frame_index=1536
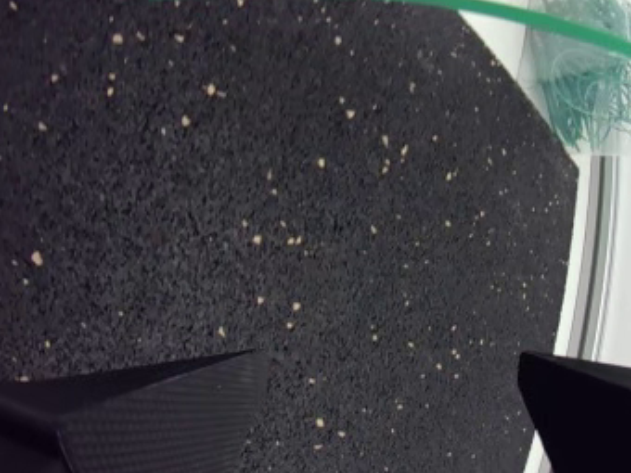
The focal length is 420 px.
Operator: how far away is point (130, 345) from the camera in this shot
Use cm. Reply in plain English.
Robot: 17.8 centimetres from the camera.
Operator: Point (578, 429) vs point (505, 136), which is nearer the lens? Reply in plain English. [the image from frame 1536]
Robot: Point (578, 429) is closer to the camera.
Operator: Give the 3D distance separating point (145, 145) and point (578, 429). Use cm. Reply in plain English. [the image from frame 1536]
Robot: 19.5 centimetres
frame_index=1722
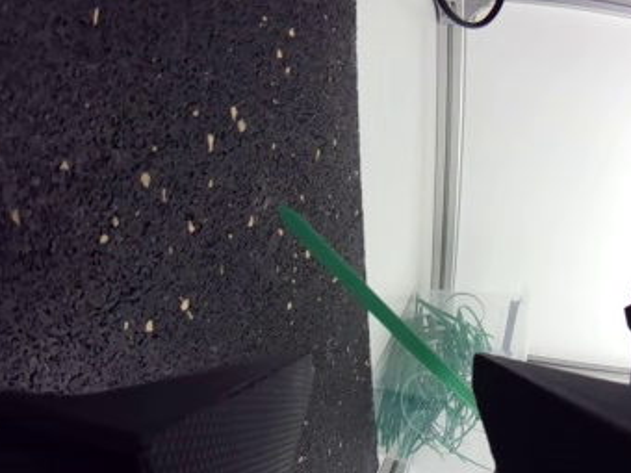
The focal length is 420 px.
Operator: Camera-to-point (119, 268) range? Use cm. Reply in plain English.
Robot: Its depth is about 14.2 centimetres.
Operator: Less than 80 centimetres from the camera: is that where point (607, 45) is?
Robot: yes
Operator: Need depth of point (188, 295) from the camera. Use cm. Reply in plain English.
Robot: It's roughly 17.7 centimetres from the lens.
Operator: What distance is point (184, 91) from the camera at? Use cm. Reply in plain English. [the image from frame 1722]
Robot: Around 15.7 centimetres.
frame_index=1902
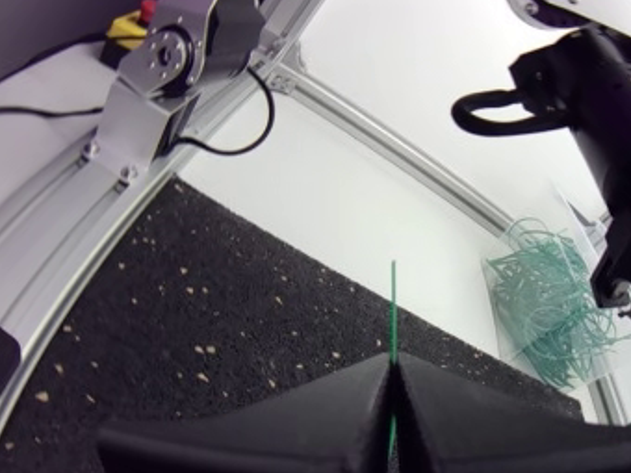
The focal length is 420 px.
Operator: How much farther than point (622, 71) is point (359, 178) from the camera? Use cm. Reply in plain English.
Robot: I'd say 44.9 centimetres.
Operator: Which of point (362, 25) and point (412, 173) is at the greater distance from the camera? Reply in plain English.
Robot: That's point (412, 173).
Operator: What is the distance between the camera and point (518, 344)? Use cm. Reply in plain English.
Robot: Depth: 45.6 centimetres.
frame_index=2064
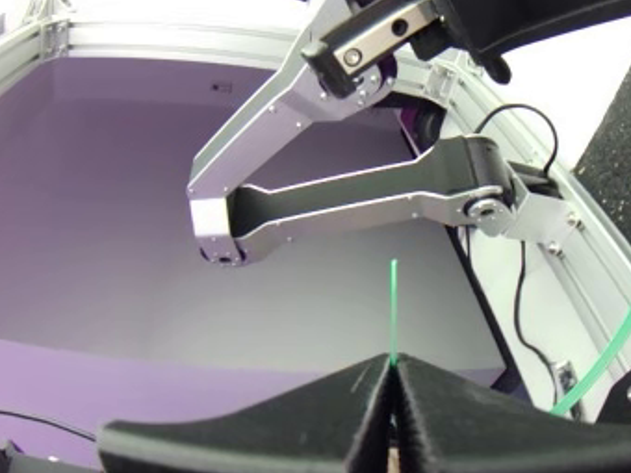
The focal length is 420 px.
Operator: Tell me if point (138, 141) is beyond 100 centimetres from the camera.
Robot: yes
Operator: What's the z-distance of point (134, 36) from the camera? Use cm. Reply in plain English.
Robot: It's about 59.5 centimetres away.
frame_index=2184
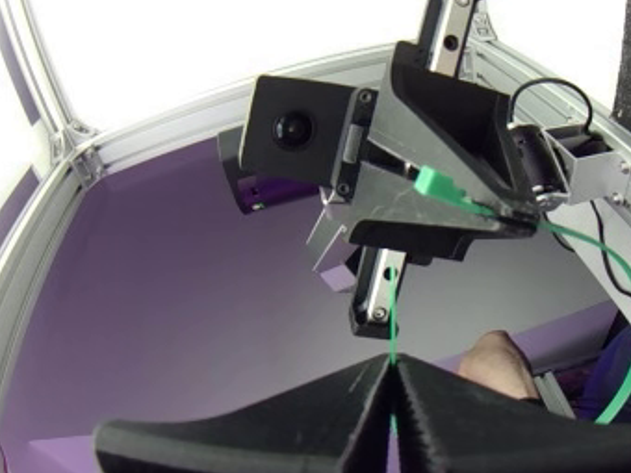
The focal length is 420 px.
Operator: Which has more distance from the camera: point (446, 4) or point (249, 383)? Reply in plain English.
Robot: My answer is point (249, 383).
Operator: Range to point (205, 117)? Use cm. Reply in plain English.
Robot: Somewhere near 67.7 centimetres.
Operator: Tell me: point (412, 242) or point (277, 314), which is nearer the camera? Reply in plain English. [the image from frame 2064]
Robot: Looks like point (277, 314).
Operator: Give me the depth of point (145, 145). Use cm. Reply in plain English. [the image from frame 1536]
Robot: Point (145, 145) sits about 18.5 centimetres away.
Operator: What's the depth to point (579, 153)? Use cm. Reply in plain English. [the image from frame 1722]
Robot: Point (579, 153) sits about 57.0 centimetres away.
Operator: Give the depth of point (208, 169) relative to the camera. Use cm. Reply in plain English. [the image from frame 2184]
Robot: Roughly 279.6 centimetres from the viewpoint.
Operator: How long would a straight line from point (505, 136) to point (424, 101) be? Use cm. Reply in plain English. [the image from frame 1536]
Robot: About 11.8 centimetres apart.
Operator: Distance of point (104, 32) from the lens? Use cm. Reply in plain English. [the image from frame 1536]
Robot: Close to 17.0 centimetres.
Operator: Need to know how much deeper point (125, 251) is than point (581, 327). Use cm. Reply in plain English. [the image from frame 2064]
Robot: 132.2 centimetres, approximately.
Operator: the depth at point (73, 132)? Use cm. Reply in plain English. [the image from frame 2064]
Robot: About 226.7 centimetres.
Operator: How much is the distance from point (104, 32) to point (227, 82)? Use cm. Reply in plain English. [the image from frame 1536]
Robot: roughly 7.2 centimetres
